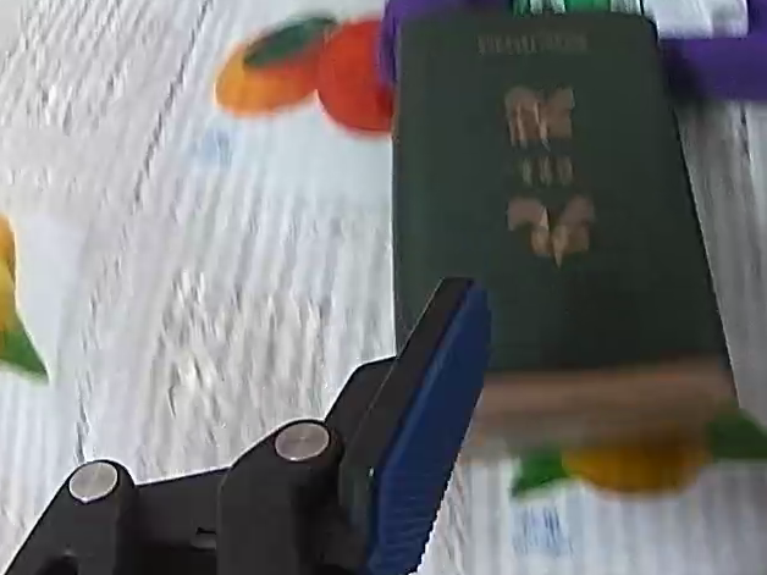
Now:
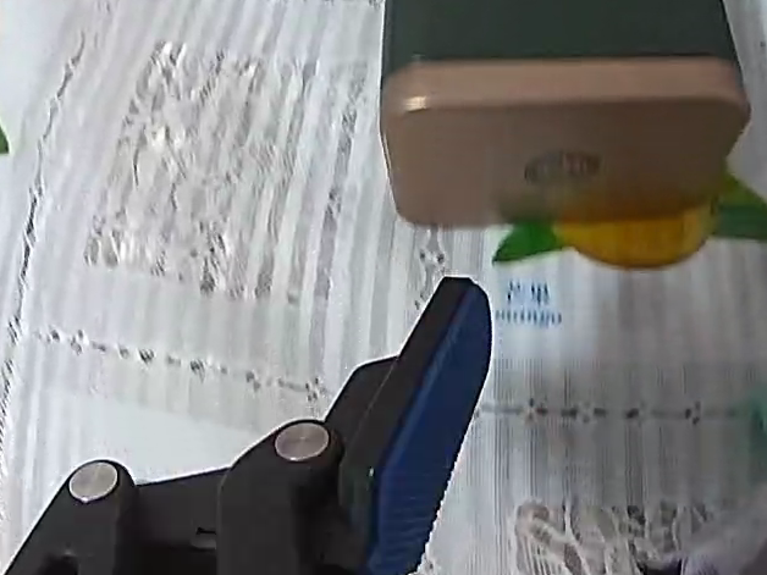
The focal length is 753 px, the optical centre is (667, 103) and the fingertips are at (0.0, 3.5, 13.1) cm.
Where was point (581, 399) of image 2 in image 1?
out of view
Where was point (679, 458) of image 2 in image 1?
out of view
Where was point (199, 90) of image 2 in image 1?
[223, 324]
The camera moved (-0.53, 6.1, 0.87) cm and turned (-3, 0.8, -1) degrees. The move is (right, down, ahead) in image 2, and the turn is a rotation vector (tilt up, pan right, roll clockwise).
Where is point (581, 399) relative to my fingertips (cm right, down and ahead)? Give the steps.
Same point in image 1: out of view, so can't triangulate
Depth ≈ 17.5 cm
Right of the camera ≈ -2.1 cm
Down from the camera ≈ 7.3 cm
From the fingertips = (right, down, depth) − fingertips = (-2.1, 7.3, 17.5) − (0.0, 3.5, 13.1) = (-2.1, 3.8, 4.4) cm
Between the fingers? no
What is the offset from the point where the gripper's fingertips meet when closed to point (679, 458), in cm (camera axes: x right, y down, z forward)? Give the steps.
Same point in image 1: out of view, so can't triangulate
Depth ≈ 17.2 cm
Right of the camera ≈ 0.3 cm
Down from the camera ≈ 8.8 cm
From the fingertips = (right, down, depth) − fingertips = (0.3, 8.8, 17.2) − (0.0, 3.5, 13.1) = (0.3, 5.3, 4.1) cm
Between the fingers? no
